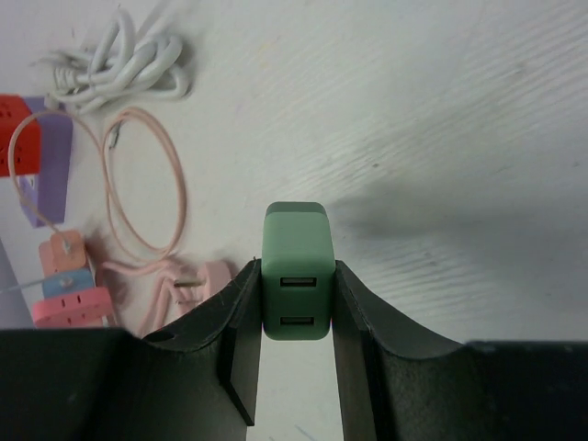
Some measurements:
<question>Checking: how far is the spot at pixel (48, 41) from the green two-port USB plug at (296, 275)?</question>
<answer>0.395 metres.</answer>
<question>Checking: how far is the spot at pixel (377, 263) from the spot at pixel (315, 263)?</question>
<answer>0.066 metres.</answer>
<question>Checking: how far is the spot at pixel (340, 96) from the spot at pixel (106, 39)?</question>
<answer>0.167 metres.</answer>
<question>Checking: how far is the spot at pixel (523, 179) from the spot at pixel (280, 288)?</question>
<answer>0.100 metres.</answer>
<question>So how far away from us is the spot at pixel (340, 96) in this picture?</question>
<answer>0.175 metres.</answer>
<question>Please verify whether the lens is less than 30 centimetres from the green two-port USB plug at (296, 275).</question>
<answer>Yes.</answer>
